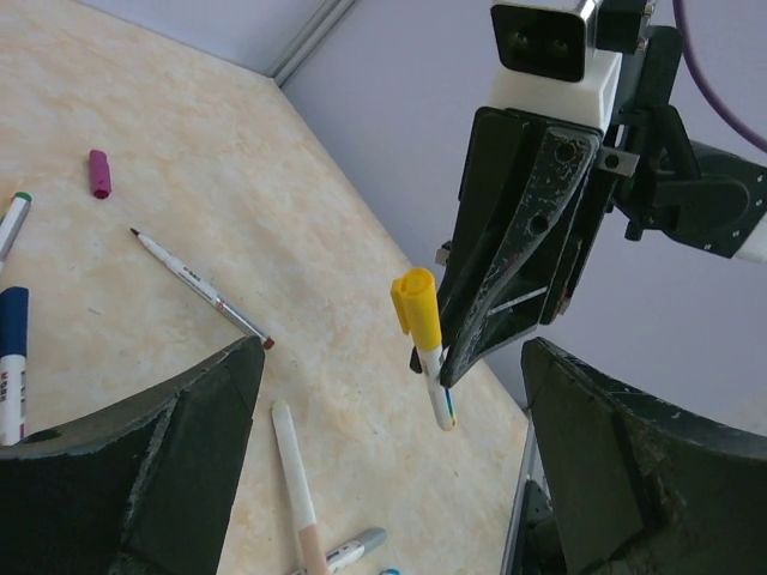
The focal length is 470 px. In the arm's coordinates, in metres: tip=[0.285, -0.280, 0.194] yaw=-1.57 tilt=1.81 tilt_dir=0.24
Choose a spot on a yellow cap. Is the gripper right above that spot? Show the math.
Yellow cap: at (414, 292)
Going straight down, the gripper lands at: (125, 566)
Gap right in the image ≈ -0.005 m (measured parallel to the ground, though from here the point appears right of the landing spot)
Gap up in the image ≈ 0.011 m
Image right, in the arm's axes = (cos(yaw), sin(yaw)) = (cos(-1.57), sin(-1.57)) = (0.001, -1.000)
Image up, in the arm's axes = (-sin(yaw), cos(yaw)) = (1.000, 0.001)
Move = gap right * image right + gap up * image up = -0.005 * (0.001, -1.000) + 0.011 * (1.000, 0.001) = (0.011, 0.005) m
Target = tip + move = (0.285, -0.280) + (0.011, 0.005) = (0.296, -0.275) m
Length of the move = sqrt(0.011^2 + 0.005^2) = 0.012 m
Lined up (within 0.02 m)? 0.012 < 0.02, so yes
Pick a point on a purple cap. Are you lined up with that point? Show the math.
Purple cap: at (97, 161)
Going straight down, the gripper lands at: (125, 566)
Gap right in the image ≈ -0.160 m
Gap up in the image ≈ 0.225 m
Image right, in the arm's axes = (cos(yaw), sin(yaw)) = (cos(-1.57), sin(-1.57)) = (0.001, -1.000)
Image up, in the arm's axes = (-sin(yaw), cos(yaw)) = (1.000, 0.001)
Move = gap right * image right + gap up * image up = -0.160 * (0.001, -1.000) + 0.225 * (1.000, 0.001) = (0.225, 0.160) m
Target = tip + move = (0.285, -0.280) + (0.225, 0.160) = (0.510, -0.120) m
Length of the move = sqrt(0.225^2 + 0.160^2) = 0.276 m
Lined up (within 0.02 m)? 0.276 >= 0.02, so no
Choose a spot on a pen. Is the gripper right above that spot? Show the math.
Pen: at (174, 264)
Going straight down, the gripper lands at: (125, 566)
Gap right in the image ≈ -0.071 m (measured parallel to the ground, though from here the point appears right of the landing spot)
Gap up in the image ≈ 0.187 m
Image right, in the arm's axes = (cos(yaw), sin(yaw)) = (cos(-1.57), sin(-1.57)) = (0.001, -1.000)
Image up, in the arm's axes = (-sin(yaw), cos(yaw)) = (1.000, 0.001)
Move = gap right * image right + gap up * image up = -0.071 * (0.001, -1.000) + 0.187 * (1.000, 0.001) = (0.187, 0.071) m
Target = tip + move = (0.285, -0.280) + (0.187, 0.071) = (0.472, -0.209) m
Length of the move = sqrt(0.187^2 + 0.071^2) = 0.200 m
Lined up (within 0.02 m)? 0.200 >= 0.02, so no
